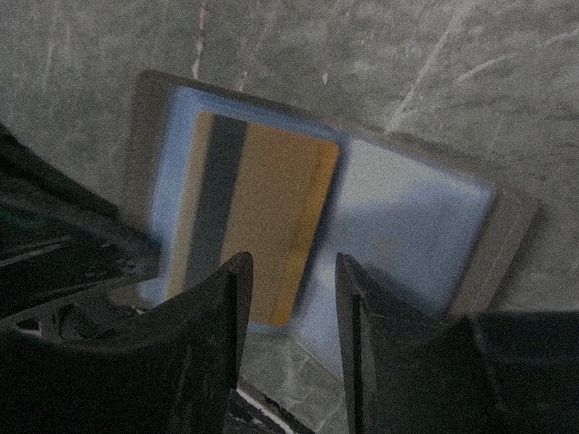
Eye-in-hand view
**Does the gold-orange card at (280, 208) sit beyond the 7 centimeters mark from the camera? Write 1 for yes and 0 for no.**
1

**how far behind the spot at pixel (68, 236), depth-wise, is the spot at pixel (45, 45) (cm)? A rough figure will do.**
17 centimeters

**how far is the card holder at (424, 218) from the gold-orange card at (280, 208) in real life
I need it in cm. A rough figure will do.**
6 centimeters

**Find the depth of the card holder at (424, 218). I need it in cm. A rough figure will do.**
14 centimeters

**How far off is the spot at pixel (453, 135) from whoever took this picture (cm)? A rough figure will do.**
13 centimeters

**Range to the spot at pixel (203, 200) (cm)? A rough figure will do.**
16 centimeters

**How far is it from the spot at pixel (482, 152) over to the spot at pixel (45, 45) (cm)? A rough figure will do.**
35 centimeters

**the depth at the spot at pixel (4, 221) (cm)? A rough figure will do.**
15 centimeters

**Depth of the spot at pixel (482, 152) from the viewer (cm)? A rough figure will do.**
13 centimeters

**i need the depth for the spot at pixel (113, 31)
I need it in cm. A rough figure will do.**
26 centimeters

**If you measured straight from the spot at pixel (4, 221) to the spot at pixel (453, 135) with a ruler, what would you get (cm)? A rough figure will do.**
17 centimeters

